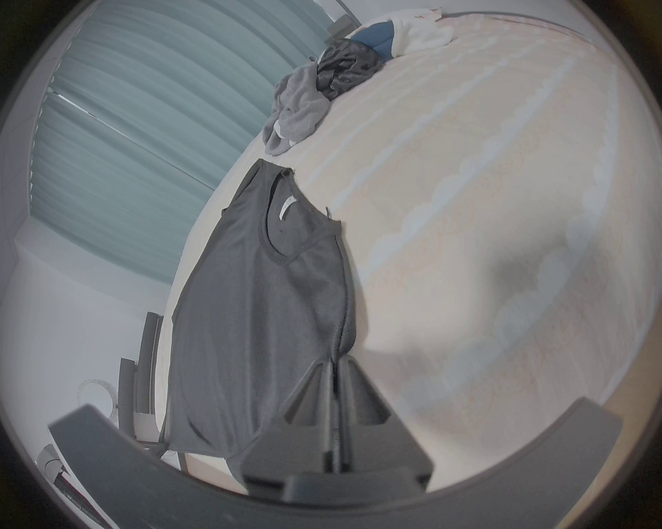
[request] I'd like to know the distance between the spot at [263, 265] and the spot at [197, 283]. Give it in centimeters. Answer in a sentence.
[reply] The spot at [263, 265] and the spot at [197, 283] sit about 30.2 centimeters from each other.
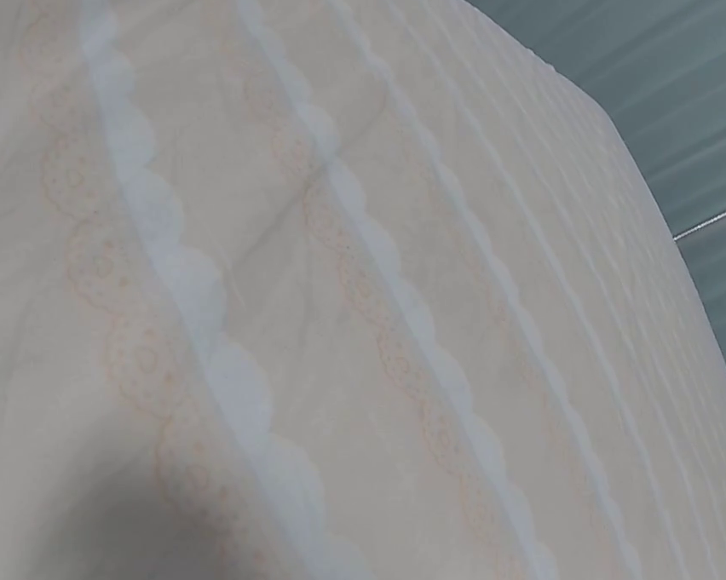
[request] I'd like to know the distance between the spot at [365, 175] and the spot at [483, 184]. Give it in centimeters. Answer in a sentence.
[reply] The spot at [365, 175] and the spot at [483, 184] sit about 9.9 centimeters from each other.
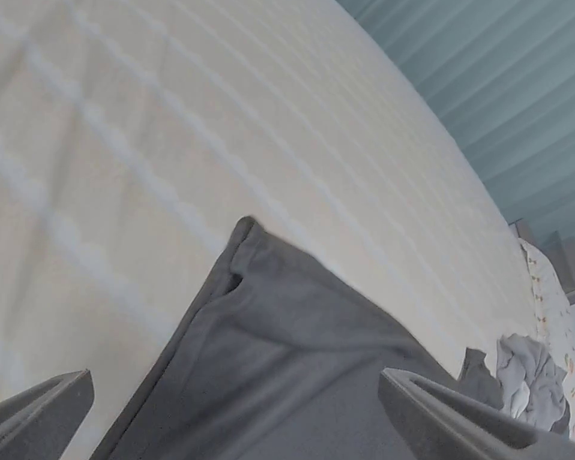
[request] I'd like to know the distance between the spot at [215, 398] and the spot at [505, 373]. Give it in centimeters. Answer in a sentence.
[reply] The spot at [215, 398] and the spot at [505, 373] sit about 61.0 centimeters from each other.
